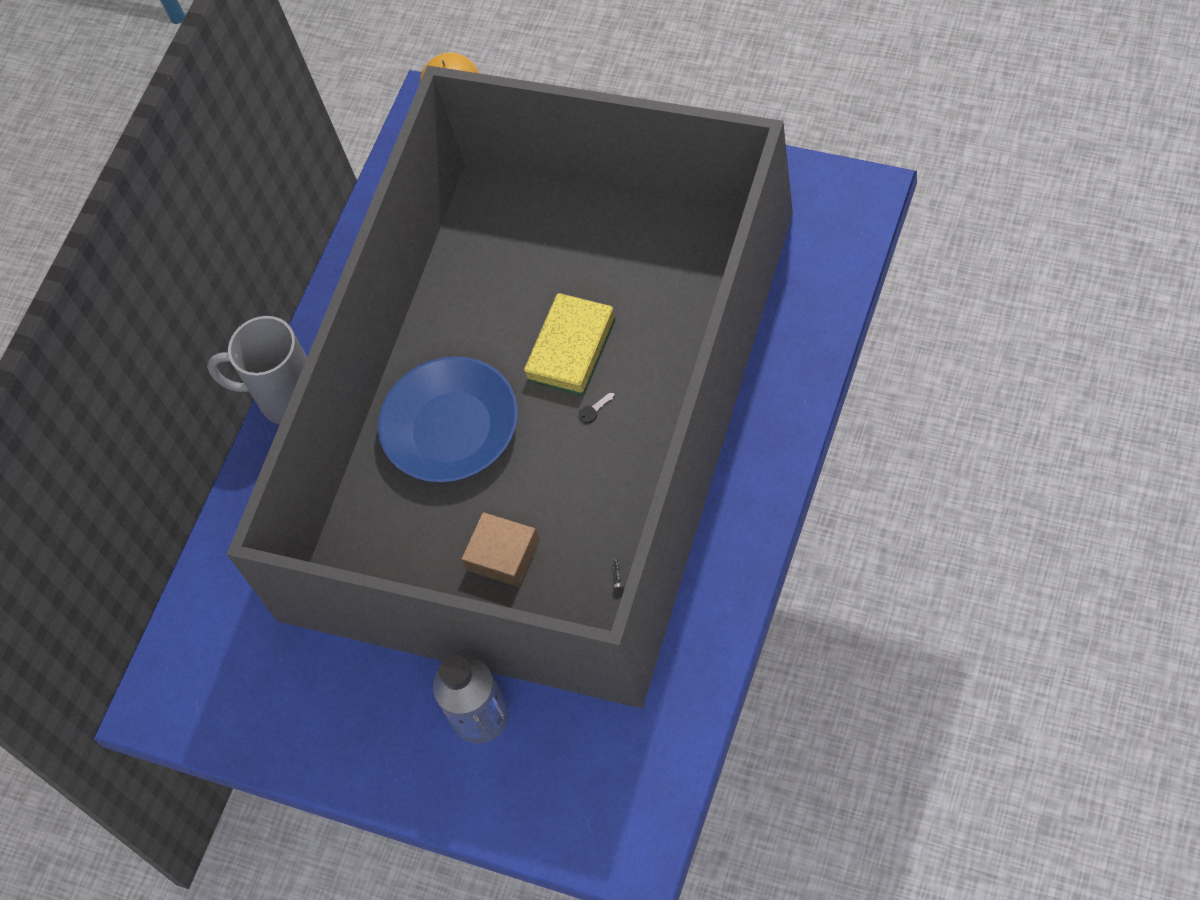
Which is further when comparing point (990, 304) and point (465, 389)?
point (990, 304)

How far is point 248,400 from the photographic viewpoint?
8.273 feet

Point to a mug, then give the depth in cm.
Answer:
(260, 356), 214.4 cm

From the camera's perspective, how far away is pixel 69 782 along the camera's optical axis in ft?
7.602

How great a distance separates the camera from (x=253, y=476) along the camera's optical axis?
213.2 centimetres

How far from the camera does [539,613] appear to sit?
200.5 centimetres

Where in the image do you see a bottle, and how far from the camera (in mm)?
(470, 699), 1869 mm

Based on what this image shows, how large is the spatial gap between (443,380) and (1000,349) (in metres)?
1.085

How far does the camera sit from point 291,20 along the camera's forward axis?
11.161 ft

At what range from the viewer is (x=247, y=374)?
81.12 inches

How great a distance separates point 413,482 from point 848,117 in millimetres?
1327

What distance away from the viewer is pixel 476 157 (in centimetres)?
225.9

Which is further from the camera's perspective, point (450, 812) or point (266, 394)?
point (266, 394)

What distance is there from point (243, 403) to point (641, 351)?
630 millimetres

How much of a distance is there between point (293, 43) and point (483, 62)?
92.0 centimetres

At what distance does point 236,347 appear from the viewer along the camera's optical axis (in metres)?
2.094

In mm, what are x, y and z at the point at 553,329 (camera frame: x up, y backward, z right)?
(131, -2129, -50)

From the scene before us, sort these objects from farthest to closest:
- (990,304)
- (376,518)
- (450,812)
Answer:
(990,304), (376,518), (450,812)

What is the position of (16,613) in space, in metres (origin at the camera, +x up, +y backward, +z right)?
(-0.177, -2.120, -0.630)
